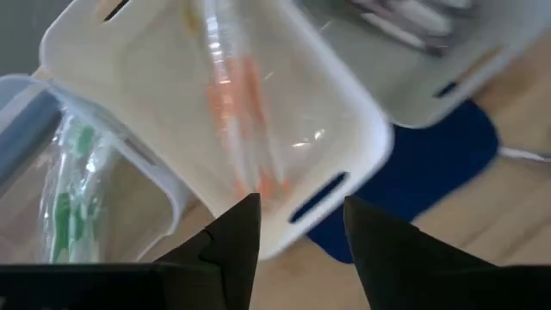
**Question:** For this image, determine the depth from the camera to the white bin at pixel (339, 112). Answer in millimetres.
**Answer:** Approximately 247 mm.

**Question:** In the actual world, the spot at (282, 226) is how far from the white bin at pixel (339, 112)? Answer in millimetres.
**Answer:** Approximately 113 mm.

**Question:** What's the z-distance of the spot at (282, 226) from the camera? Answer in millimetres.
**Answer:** Approximately 202 mm.

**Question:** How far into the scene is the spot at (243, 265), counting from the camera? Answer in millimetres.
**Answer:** Approximately 76 mm.

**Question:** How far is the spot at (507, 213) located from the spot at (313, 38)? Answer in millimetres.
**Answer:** Approximately 274 mm.

